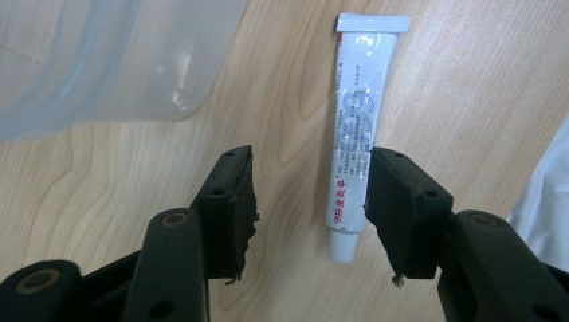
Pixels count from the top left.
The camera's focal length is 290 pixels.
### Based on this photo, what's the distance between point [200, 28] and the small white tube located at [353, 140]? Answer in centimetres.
10.3 cm

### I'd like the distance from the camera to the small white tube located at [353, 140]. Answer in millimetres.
147 mm

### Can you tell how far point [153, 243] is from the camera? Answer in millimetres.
63 mm

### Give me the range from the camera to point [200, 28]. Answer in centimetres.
16.0 cm

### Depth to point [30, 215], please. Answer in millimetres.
185 mm

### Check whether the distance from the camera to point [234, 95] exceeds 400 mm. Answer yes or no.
No

